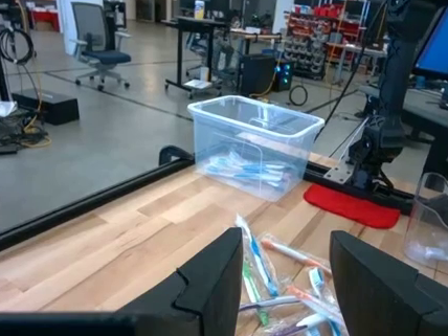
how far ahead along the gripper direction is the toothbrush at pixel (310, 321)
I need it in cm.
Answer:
~22.6 cm
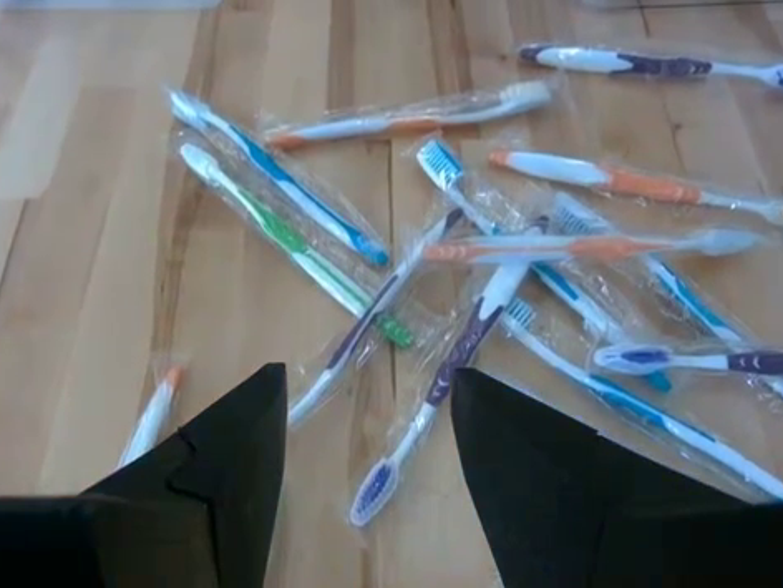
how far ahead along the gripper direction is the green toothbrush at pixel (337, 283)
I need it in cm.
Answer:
~18.2 cm
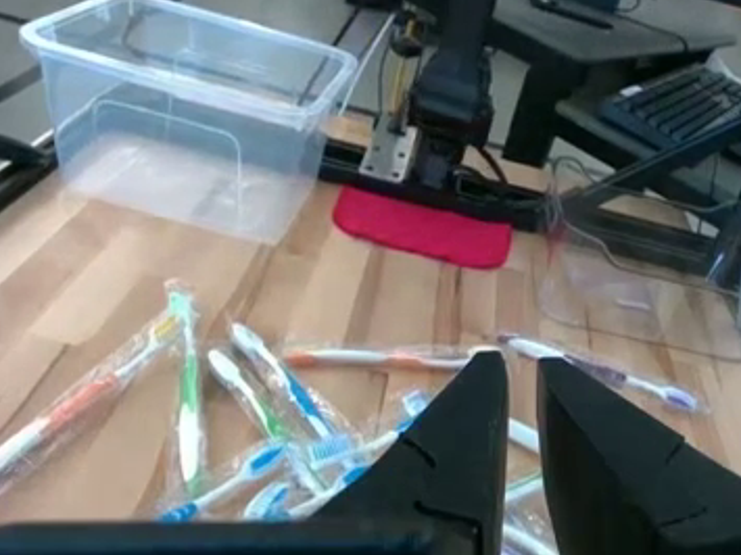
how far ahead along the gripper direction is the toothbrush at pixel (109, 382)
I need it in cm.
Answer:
~30.4 cm
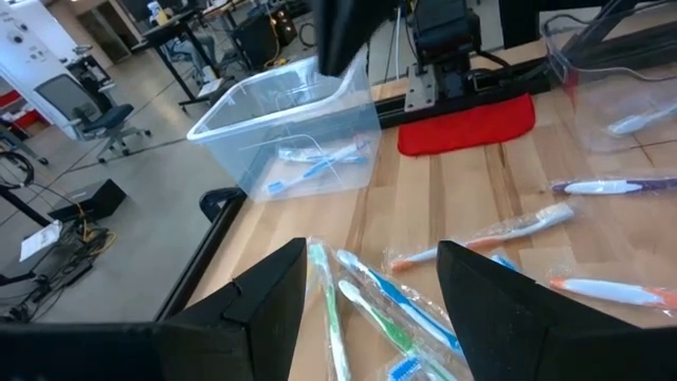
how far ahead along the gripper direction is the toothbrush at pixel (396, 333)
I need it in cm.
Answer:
~14.9 cm
